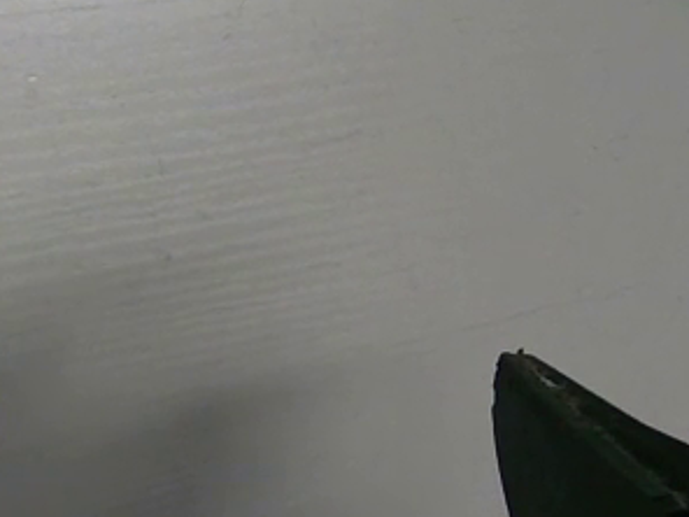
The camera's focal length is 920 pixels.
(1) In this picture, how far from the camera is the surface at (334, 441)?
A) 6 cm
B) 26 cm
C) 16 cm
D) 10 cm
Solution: B
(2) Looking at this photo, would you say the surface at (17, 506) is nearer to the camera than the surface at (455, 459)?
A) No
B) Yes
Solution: B
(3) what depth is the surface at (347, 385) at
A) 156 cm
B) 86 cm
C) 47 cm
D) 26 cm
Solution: D
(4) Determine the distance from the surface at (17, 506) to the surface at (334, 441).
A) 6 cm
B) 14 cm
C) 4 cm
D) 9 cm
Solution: D
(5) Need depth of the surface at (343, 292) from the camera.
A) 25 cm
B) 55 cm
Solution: A
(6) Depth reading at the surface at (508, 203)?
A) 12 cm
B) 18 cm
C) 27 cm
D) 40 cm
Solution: C
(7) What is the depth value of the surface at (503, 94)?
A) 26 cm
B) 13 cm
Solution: A
